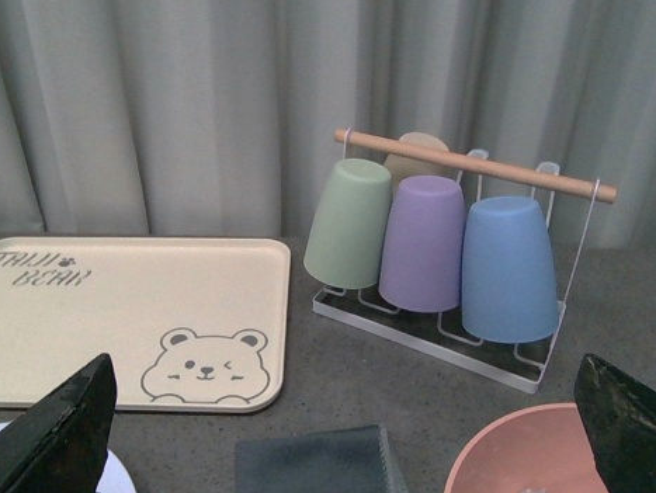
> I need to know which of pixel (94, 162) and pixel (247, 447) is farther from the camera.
pixel (94, 162)
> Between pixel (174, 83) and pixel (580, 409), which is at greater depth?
pixel (174, 83)
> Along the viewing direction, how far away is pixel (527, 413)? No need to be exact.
35 cm
